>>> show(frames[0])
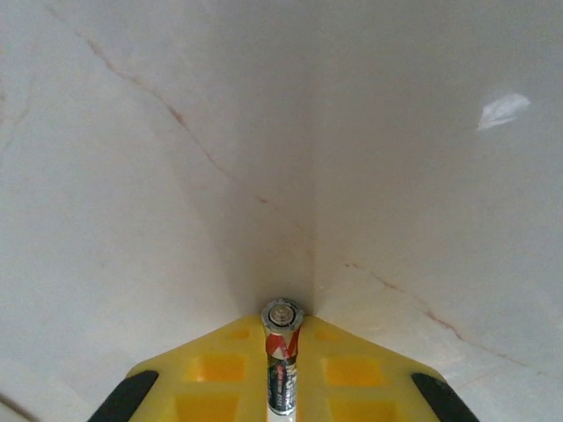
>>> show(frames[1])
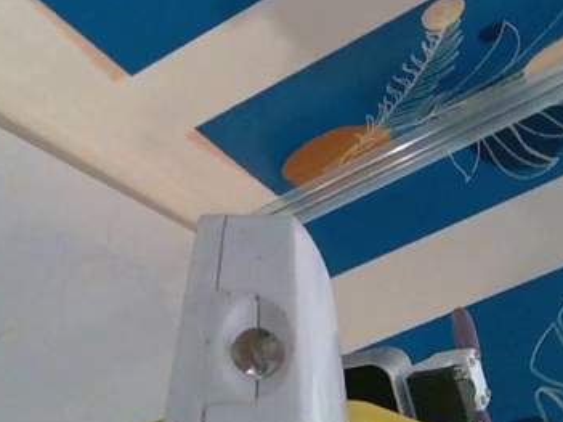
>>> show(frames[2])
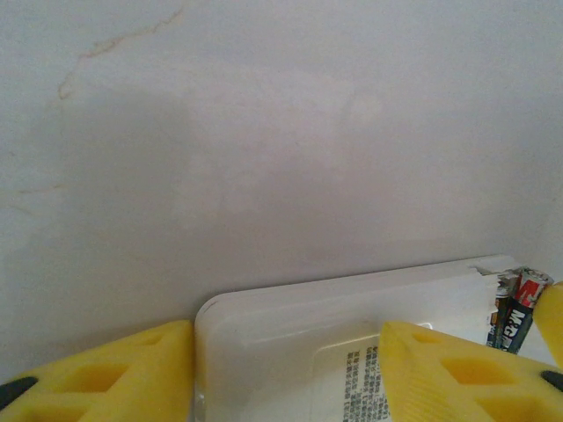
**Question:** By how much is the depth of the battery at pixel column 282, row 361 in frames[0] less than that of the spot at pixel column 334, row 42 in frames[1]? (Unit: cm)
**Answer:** 59.9 cm

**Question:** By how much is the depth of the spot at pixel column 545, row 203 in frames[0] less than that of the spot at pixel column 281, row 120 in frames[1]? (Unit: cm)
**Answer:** 72.5 cm

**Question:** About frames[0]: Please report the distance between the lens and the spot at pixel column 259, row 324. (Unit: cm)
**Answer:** approx. 8.5 cm

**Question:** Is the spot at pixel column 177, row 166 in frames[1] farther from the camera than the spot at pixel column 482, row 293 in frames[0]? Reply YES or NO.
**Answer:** YES

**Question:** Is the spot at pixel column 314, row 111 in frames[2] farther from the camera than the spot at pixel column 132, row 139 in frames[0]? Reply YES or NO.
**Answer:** YES

